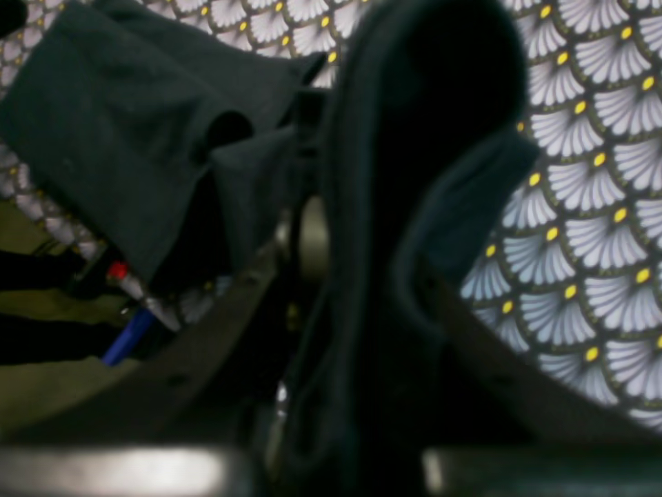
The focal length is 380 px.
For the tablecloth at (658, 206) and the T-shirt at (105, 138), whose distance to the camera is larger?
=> The farther one is the T-shirt.
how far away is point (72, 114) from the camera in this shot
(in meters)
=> The depth is 0.25 meters.
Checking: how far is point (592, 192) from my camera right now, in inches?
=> Roughly 7 inches from the viewpoint.
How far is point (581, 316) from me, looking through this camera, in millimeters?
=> It's 166 millimeters away.
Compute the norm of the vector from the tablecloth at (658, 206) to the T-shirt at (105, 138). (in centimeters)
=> Close to 30 centimeters.
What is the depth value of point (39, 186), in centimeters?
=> 30 centimeters from the camera.
